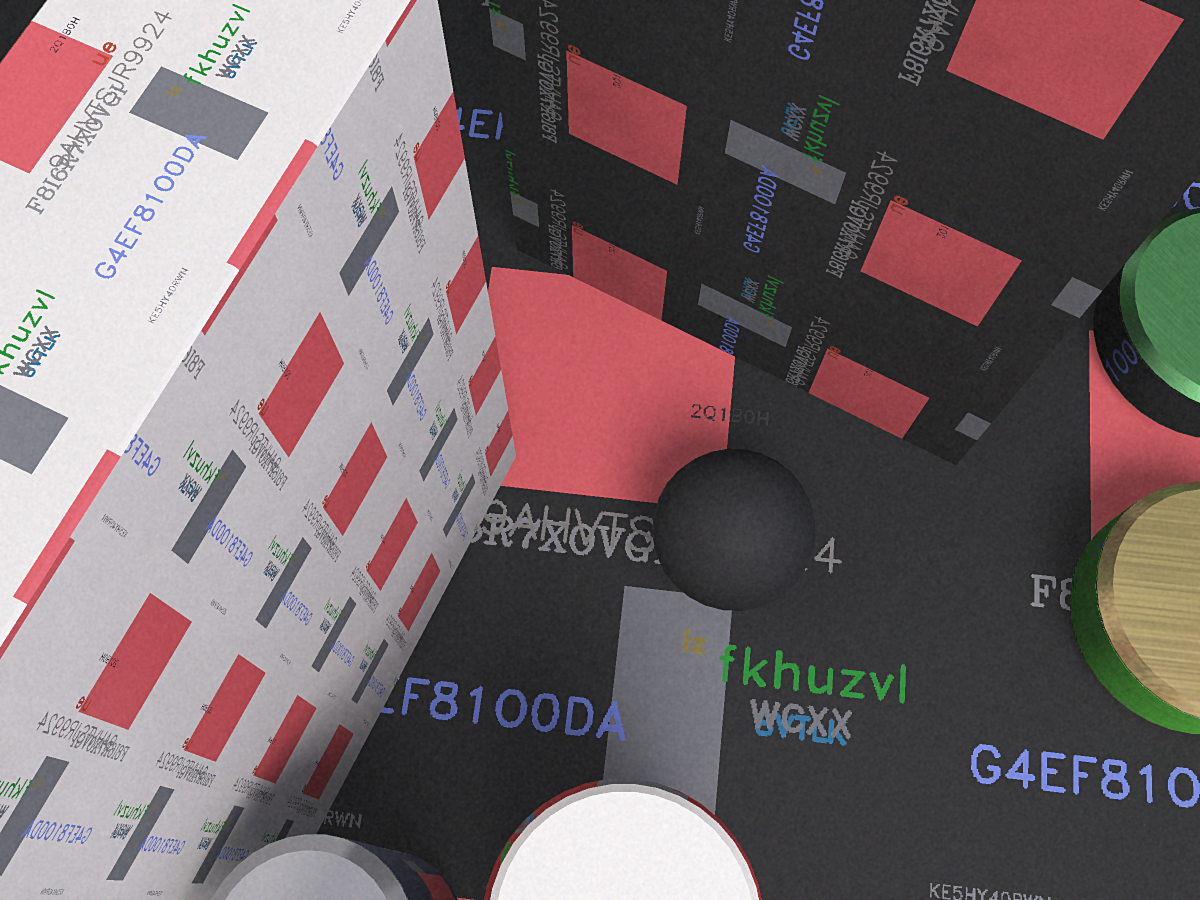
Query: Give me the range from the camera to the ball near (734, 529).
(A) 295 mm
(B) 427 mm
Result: (B) 427 mm
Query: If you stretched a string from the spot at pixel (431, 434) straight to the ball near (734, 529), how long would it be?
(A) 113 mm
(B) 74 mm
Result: (A) 113 mm
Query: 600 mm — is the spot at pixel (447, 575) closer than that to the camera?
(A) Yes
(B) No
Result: (A) Yes
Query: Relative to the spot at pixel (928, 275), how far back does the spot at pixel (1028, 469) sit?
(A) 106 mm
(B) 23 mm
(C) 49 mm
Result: (A) 106 mm
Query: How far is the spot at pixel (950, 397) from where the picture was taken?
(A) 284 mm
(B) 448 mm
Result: (B) 448 mm
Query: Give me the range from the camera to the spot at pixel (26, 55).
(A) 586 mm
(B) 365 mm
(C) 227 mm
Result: (C) 227 mm
